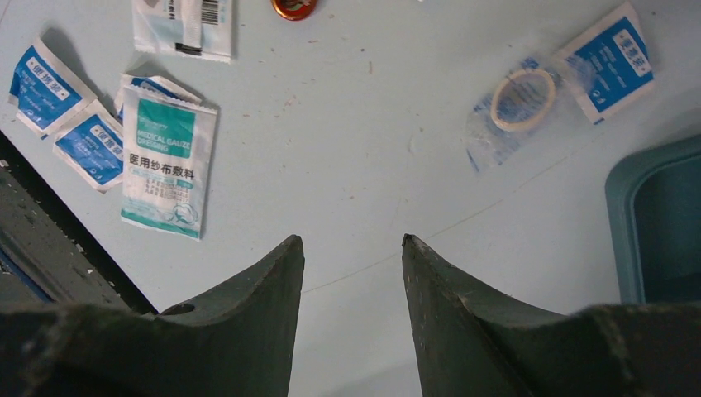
Estimate the distance from the camera to the spot at pixel <274, 43>. [cm] Tell me briefly.

It's about 21.1 centimetres away.

How much distance lies between the spot at pixel <381, 375> and the spot at pixel <629, 31>, point to point (cm)? Tell me briefly.

It's about 29.7 centimetres.

Depth reading at the spot at pixel <319, 348> (cm)? Tell me briefly.

It's 29.9 centimetres away.

If you measured straight from the spot at pixel <41, 143> to the spot at pixel <337, 340> with a ruler, what would you get (cm)? Tell me briefly.

Roughly 26.0 centimetres in a straight line.

Tell me the distance from the camera to the spot at pixel <83, 257>. [cm] Tell me briefly.

I'd say 27.5 centimetres.

How far into the scene is the spot at pixel <337, 340>, counting from the camera (cm)? Tell me briefly.

It's about 29.4 centimetres away.

Tell me the distance from the viewpoint to the spot at pixel <629, 31>. [cm] Tell me briefly.

Depth: 19.3 centimetres.

Identify whichever of the spot at pixel <41, 143> and the spot at pixel <381, 375> lies farther from the camera. Tell me briefly.

The spot at pixel <381, 375> sits farther back.

